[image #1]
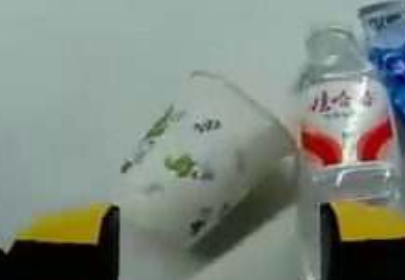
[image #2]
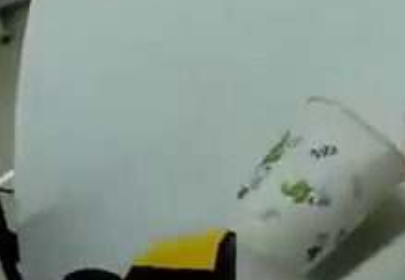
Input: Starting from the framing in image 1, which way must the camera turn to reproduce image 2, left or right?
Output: Left
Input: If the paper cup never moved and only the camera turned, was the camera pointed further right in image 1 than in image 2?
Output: Yes
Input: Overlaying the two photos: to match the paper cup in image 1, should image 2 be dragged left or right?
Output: Left
